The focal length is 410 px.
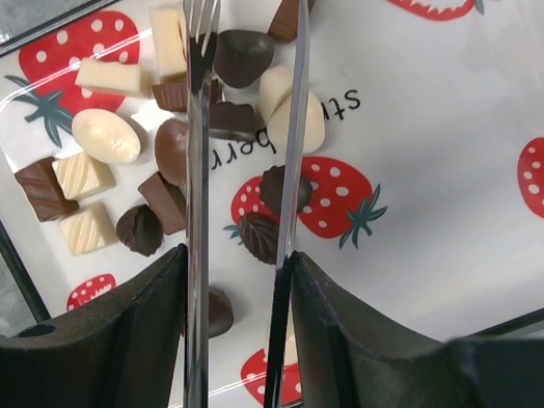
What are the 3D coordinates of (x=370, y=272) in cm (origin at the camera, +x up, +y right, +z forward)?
(-4.2, 6.1, 25.4)

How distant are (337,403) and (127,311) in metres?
0.05

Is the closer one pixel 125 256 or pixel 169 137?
pixel 169 137

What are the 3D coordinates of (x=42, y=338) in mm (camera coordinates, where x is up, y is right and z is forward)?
(-23, -39, 66)

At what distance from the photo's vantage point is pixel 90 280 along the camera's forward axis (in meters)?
0.25

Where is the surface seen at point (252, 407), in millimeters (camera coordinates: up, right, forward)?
(-133, -13, 262)

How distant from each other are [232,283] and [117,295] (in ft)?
0.53

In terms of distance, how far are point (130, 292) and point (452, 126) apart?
21.2 centimetres

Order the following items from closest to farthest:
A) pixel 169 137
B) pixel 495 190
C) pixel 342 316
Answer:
1. pixel 342 316
2. pixel 169 137
3. pixel 495 190

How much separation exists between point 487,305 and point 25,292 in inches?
11.17

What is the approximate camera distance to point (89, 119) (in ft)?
0.73

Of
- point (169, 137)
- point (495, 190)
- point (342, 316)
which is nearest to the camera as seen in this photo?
point (342, 316)

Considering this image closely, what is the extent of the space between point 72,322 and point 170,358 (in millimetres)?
47

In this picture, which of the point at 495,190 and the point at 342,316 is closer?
the point at 342,316

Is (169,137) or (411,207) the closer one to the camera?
(169,137)

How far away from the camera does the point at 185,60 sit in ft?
0.71

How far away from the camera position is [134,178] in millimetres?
244

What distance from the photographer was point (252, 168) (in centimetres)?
24.5

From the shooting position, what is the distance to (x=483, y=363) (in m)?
0.03

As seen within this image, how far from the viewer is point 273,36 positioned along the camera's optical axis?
22.2 cm

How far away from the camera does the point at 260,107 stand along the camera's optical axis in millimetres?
228

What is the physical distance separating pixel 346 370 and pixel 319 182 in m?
0.19

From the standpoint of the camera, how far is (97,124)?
0.22 m
